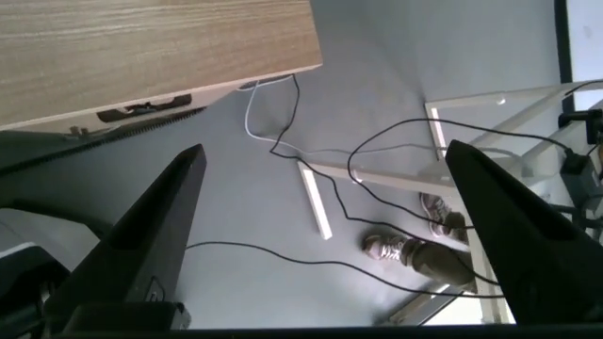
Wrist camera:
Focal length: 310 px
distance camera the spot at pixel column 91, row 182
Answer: 0.871 meters
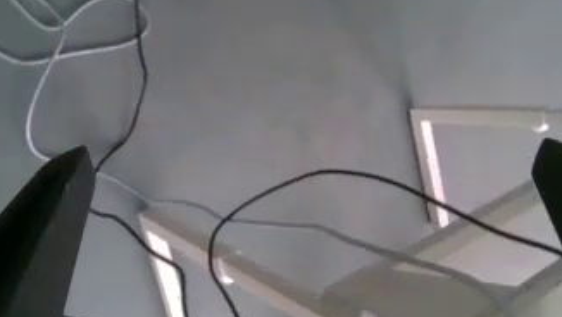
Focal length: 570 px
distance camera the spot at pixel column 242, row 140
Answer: 1.170 meters
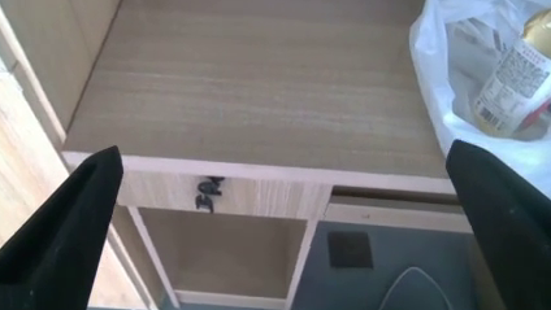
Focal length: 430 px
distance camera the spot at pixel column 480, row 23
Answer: 0.590 meters
